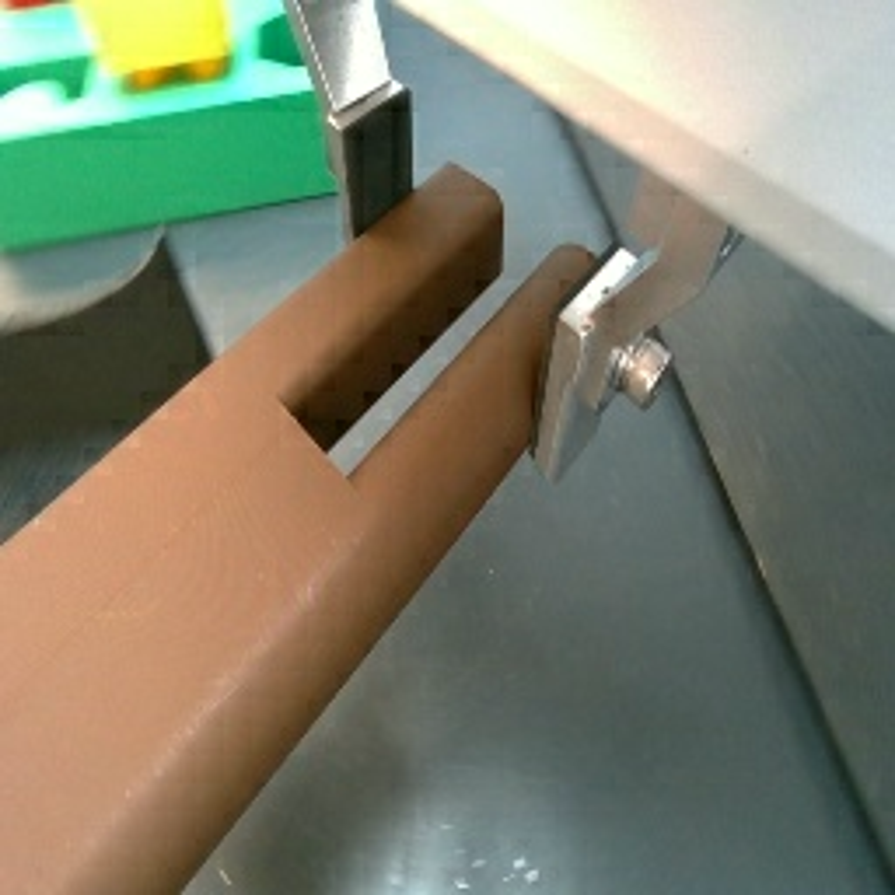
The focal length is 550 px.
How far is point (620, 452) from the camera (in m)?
0.243
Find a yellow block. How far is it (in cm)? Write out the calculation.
Location: (127, 36)
Opposite edges: (92, 38), (228, 38)
Size in the image = 228 - 92 = 136 px
Actual size ≈ 6.3 cm
Distance = focal length · actual size / size in the image = 550 · 6.3 / 136 = 25.5 cm
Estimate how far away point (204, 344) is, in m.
0.232
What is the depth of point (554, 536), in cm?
22.6
